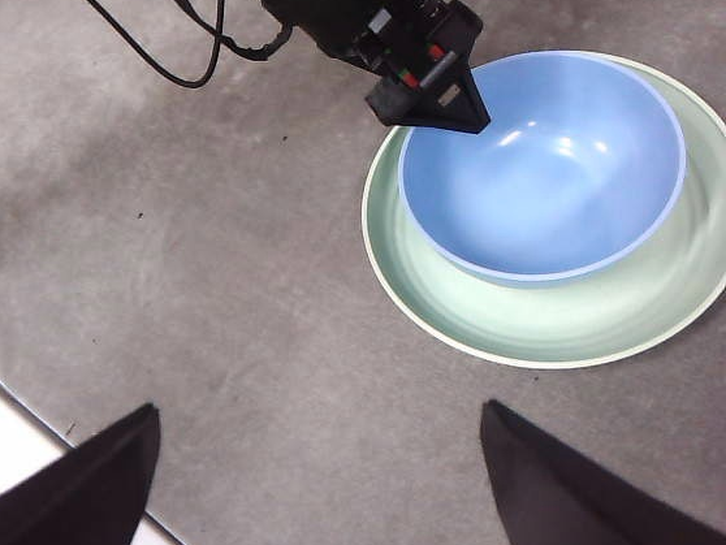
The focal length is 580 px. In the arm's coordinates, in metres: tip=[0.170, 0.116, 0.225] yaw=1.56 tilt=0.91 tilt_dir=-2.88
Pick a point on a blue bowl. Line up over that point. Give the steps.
Blue bowl: pixel (541, 198)
Going straight down, the gripper lands at: (453, 525)
Error right in the picture ≈ 0.070 m
Error up in the picture ≈ 0.176 m
Picture right, in the arm's axes = (cos(yaw), sin(yaw)) = (cos(1.56), sin(1.56)) = (0.011, 1.000)
Picture up, in the arm's axes = (-sin(yaw), cos(yaw)) = (-1.000, 0.011)
Move = error right * picture right + error up * picture up = 0.070 * (0.011, 1.000) + 0.176 * (-1.000, 0.011) = (-0.175, 0.072) m
New position = tip + move = (0.170, 0.116) + (-0.175, 0.072) = (-0.005, 0.188) m
Length of the move = sqrt((-0.175)^2 + 0.072^2) = 0.189 m
Lined up before the move (within 0.02 m)? 0.189 >= 0.02, so no
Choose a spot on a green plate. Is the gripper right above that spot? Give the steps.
Green plate: pixel (619, 311)
Going straight down, the gripper lands at: (453, 525)
Error right in the picture ≈ 0.097 m
Error up in the picture ≈ 0.101 m
Picture right, in the arm's axes = (cos(yaw), sin(yaw)) = (cos(1.56), sin(1.56)) = (0.011, 1.000)
Picture up, in the arm's axes = (-sin(yaw), cos(yaw)) = (-1.000, 0.011)
Move = error right * picture right + error up * picture up = 0.097 * (0.011, 1.000) + 0.101 * (-1.000, 0.011) = (-0.100, 0.098) m
New position = tip + move = (0.170, 0.116) + (-0.100, 0.098) = (0.070, 0.214) m
Length of the move = sqrt((-0.100)^2 + 0.098^2) = 0.140 m
Lined up (within 0.02 m)? 0.140 >= 0.02, so no
